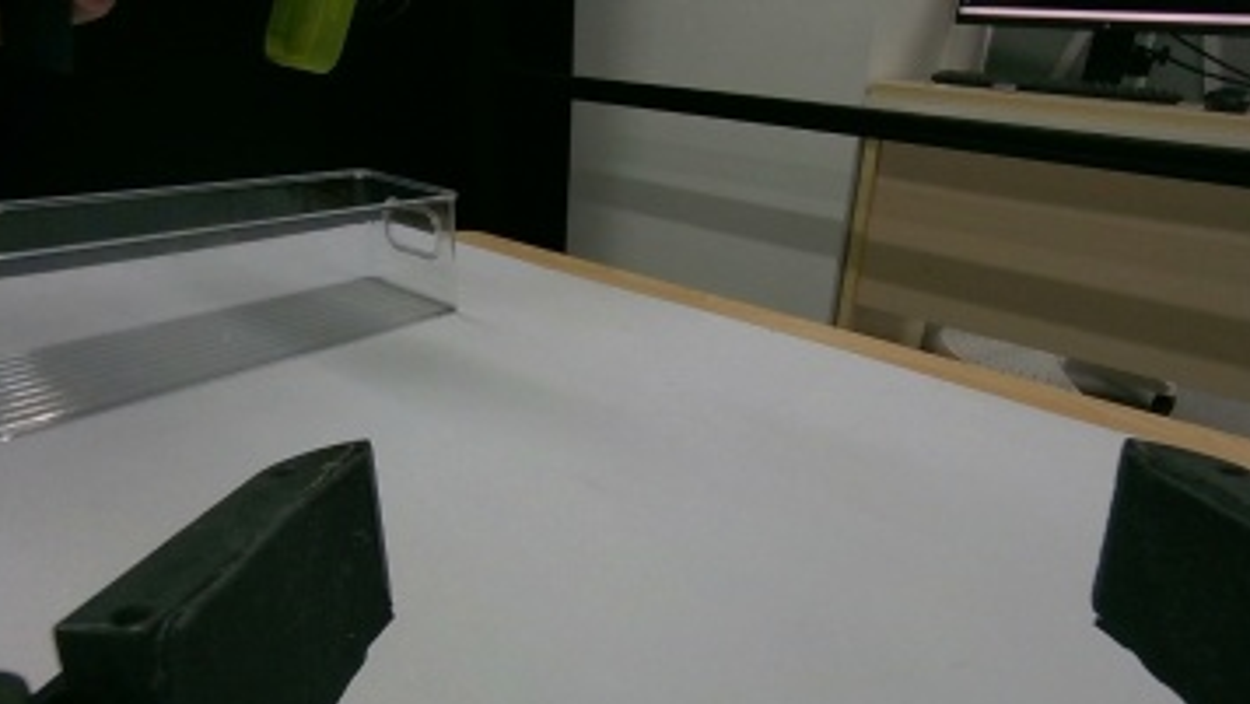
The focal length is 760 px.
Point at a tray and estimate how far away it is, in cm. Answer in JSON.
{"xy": [180, 264], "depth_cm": 34.7}
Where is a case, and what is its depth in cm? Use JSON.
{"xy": [309, 33], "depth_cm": 34.9}
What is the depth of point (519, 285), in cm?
54.6
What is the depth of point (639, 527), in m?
0.285
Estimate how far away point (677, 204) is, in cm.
169.8
